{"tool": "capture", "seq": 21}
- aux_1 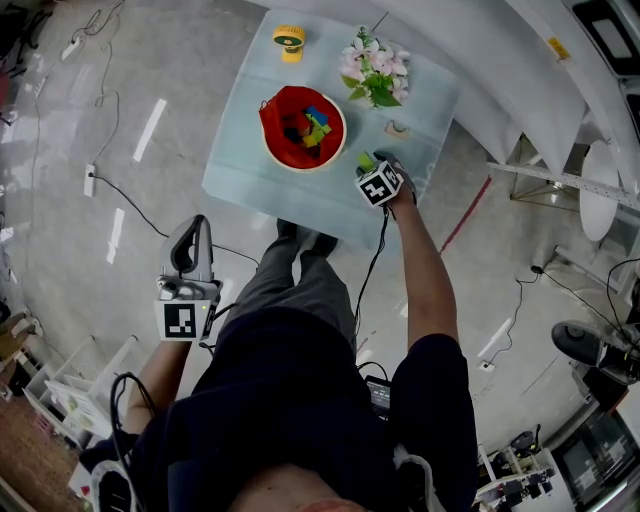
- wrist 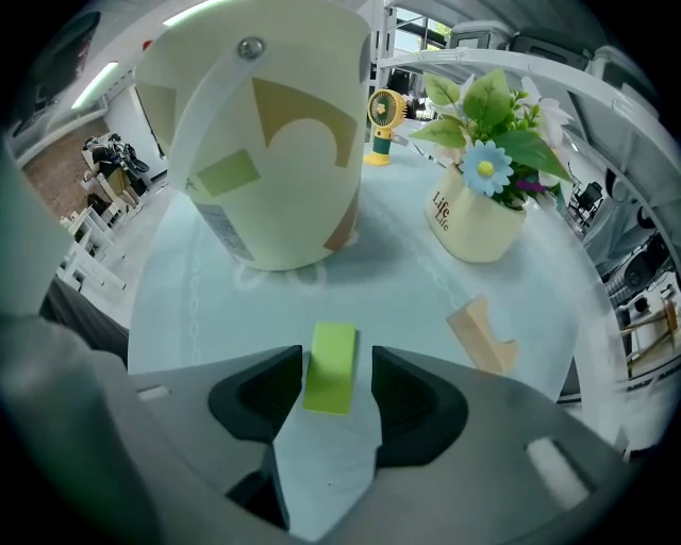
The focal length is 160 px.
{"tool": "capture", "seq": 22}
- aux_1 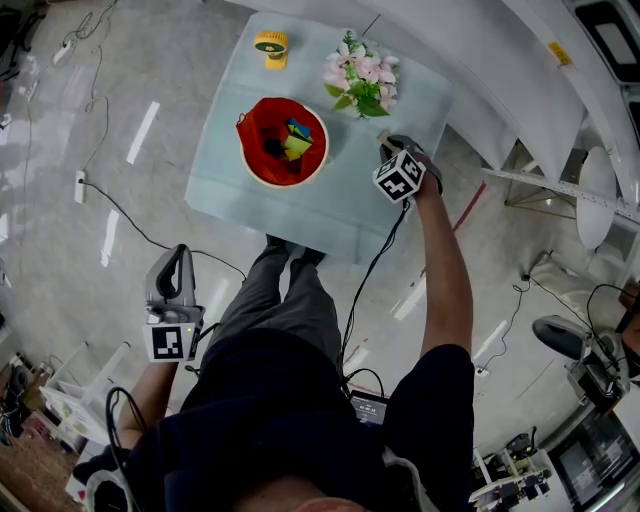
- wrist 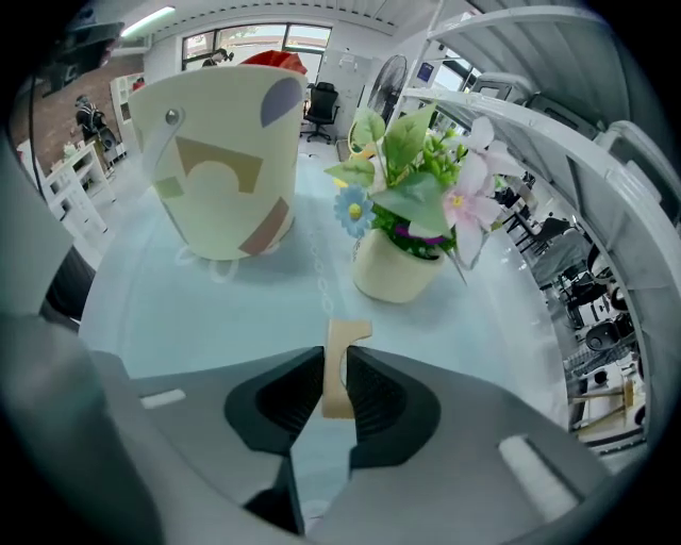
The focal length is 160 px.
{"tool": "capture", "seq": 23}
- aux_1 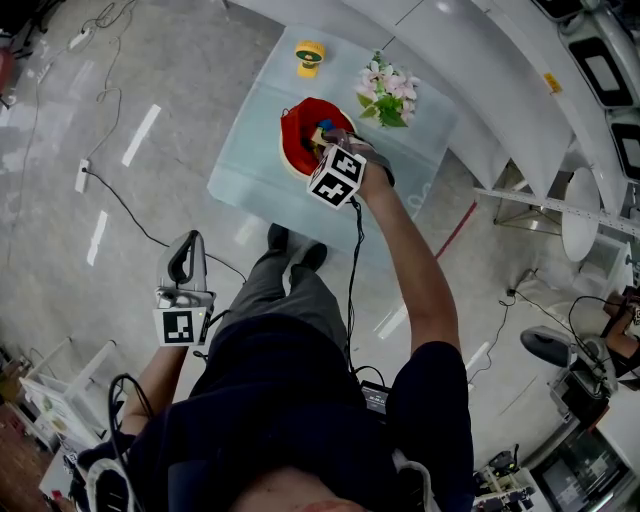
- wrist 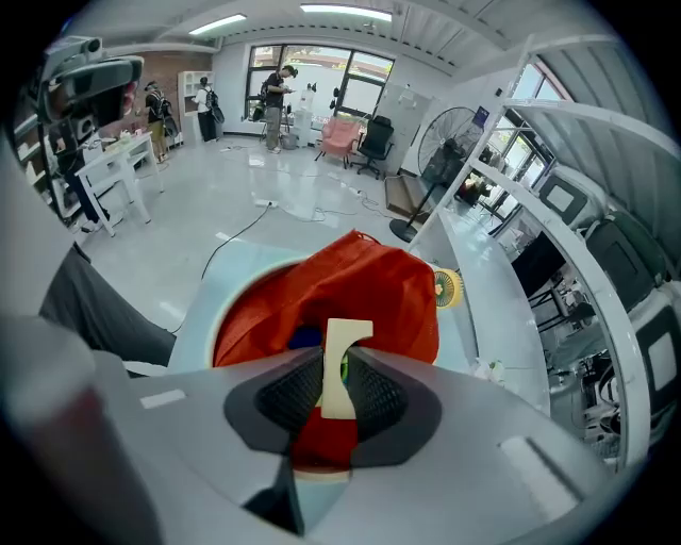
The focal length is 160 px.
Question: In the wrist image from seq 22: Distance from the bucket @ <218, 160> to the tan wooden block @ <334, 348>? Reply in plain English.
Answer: The distance is about 16.3 centimeters.

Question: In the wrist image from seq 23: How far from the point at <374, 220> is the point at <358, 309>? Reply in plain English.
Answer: Looks like 188.8 centimeters.

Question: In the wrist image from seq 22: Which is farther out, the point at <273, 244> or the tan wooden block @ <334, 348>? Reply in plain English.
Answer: The point at <273, 244> is further away.

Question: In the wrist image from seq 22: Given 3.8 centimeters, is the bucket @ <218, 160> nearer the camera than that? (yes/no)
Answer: no

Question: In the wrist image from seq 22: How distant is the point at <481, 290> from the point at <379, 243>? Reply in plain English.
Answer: It comes to 29.2 centimeters.

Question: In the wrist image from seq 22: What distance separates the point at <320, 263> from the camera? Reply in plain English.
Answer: It's 20.9 centimeters away.

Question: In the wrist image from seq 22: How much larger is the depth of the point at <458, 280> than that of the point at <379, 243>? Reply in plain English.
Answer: By about 10.7 centimeters.

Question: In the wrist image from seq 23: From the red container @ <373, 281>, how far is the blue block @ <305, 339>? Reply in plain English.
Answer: Just about 8.1 centimeters.

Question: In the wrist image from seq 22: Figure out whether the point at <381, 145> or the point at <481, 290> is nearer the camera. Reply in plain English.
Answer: Going with the point at <381, 145>.

